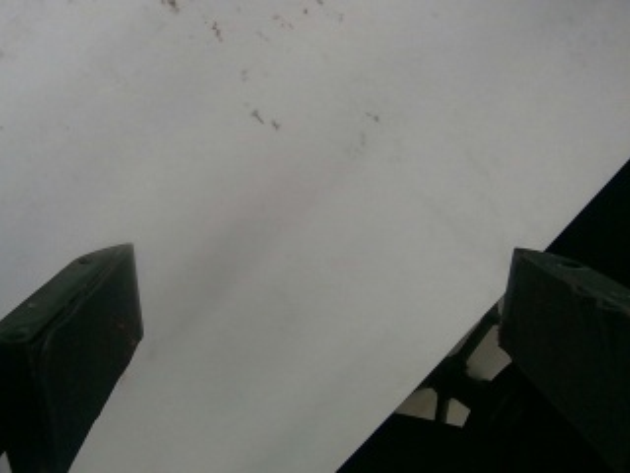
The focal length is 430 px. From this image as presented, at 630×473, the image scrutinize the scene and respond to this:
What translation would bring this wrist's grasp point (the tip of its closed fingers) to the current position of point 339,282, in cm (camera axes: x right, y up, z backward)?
(1.5, -1.9, -14.0)

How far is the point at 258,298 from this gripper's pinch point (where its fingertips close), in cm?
13.4

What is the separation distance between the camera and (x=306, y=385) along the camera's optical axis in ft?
0.811

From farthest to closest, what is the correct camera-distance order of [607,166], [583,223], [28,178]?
1. [583,223]
2. [607,166]
3. [28,178]

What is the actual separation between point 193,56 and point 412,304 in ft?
0.633

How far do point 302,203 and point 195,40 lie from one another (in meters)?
0.111

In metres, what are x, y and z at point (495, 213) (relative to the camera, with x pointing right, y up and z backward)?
(0.113, 0.014, -0.281)

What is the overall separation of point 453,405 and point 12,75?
43.17 inches

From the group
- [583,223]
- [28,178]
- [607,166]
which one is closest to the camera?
[28,178]

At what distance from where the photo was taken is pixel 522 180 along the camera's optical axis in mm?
288

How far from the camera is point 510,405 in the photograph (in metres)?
0.623

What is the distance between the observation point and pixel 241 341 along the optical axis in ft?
0.782

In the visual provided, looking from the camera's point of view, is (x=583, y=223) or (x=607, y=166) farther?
(x=583, y=223)

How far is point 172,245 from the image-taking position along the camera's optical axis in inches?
9.02

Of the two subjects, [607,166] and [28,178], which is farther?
[607,166]

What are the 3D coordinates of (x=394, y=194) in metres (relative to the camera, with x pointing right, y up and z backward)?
(0.048, 0.026, -0.265)

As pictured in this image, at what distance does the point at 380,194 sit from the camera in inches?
10.33

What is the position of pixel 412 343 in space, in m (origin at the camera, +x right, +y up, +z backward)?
(0.058, -0.065, -0.263)

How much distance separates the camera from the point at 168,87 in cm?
23.0

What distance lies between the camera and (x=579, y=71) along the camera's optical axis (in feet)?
1.006

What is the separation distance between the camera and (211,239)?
23.5 centimetres

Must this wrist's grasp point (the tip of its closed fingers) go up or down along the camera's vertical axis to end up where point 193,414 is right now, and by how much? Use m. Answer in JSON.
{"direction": "down", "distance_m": 0.091}

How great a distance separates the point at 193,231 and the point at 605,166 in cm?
27.7

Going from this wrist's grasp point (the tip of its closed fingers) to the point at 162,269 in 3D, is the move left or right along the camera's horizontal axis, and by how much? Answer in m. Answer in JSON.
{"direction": "left", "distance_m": 0.083}

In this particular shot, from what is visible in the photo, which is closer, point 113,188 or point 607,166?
point 113,188

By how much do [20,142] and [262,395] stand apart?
18.8 cm

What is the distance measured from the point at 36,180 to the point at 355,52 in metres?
0.195
